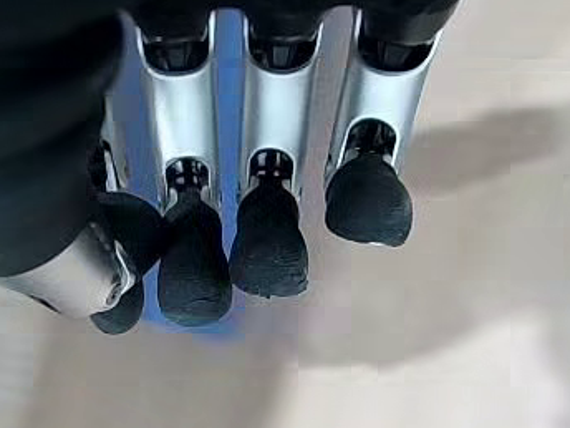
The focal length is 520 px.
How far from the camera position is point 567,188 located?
20.0 centimetres

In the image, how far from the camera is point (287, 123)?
0.134 m

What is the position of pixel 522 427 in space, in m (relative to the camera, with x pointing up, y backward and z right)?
(-0.069, -0.181, 0.075)

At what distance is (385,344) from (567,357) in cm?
5.9

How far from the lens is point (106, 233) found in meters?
0.089

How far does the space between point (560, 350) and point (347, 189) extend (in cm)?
10.2

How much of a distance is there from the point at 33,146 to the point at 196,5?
1.67 inches

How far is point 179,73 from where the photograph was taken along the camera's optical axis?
0.119m

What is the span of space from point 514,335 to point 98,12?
0.590 feet

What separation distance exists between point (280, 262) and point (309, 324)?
128mm

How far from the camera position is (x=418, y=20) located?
4.07 inches

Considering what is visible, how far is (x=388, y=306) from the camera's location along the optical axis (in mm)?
220

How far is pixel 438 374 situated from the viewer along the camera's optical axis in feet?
0.667

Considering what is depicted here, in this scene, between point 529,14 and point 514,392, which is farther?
point 529,14

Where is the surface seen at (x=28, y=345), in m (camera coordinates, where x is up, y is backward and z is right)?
(-0.101, -0.369, -0.197)

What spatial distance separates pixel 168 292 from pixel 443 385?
129mm

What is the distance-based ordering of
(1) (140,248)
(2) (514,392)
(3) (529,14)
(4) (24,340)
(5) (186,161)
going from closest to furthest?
(1) (140,248) → (5) (186,161) → (2) (514,392) → (3) (529,14) → (4) (24,340)

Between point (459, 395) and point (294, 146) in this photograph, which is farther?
point (459, 395)

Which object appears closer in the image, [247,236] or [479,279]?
[247,236]

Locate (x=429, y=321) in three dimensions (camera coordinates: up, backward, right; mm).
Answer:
(-41, -211, 53)

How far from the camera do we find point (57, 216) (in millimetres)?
65

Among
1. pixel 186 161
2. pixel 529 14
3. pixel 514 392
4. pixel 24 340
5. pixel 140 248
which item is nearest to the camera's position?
pixel 140 248

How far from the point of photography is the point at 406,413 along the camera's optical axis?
0.205m
